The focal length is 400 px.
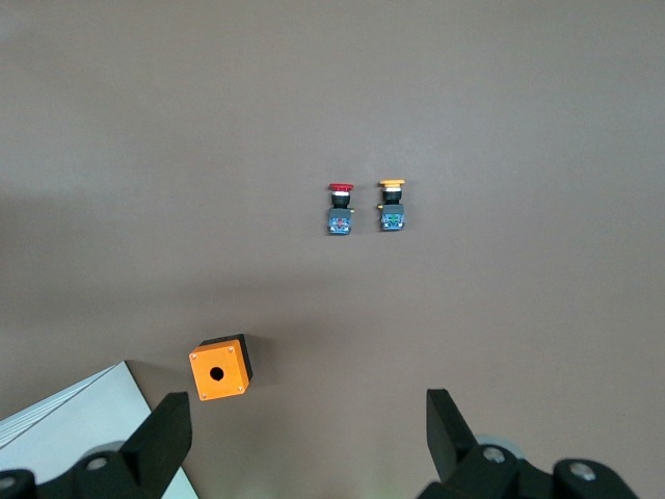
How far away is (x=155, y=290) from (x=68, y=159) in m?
0.252

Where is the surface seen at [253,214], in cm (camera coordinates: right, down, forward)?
(-13.2, -5.9, 64.9)

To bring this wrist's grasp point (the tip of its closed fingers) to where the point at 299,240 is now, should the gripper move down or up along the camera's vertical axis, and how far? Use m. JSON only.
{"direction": "up", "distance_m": 0.077}

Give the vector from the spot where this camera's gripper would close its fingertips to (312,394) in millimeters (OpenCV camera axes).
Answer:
(-28, 183, 516)

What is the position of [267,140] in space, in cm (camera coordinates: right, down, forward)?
(-10.7, -17.4, 63.5)

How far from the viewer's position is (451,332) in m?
0.664

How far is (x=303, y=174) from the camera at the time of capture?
2.099 ft

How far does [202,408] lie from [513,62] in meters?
0.755

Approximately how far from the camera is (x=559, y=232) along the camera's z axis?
0.642 meters

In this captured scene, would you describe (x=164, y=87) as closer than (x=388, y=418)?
Yes

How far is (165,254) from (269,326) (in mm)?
208

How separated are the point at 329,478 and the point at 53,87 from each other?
0.791 meters

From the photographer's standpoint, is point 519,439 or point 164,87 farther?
point 519,439

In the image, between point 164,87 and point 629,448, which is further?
point 629,448

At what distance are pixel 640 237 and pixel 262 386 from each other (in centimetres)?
66.5

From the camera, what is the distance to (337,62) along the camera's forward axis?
24.40 inches

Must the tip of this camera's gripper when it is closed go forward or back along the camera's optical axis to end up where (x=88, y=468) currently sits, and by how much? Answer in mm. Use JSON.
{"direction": "back", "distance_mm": 62}

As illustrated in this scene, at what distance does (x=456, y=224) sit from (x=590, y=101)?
10.95 inches

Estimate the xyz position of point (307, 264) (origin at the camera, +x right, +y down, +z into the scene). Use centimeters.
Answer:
(-4.5, 2.2, 65.6)

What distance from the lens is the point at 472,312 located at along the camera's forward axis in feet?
2.162

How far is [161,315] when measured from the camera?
66.9cm

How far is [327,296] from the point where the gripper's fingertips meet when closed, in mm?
497

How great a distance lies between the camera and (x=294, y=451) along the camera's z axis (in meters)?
0.692

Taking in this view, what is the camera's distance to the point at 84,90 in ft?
2.071

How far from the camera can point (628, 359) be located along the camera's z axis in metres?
0.662
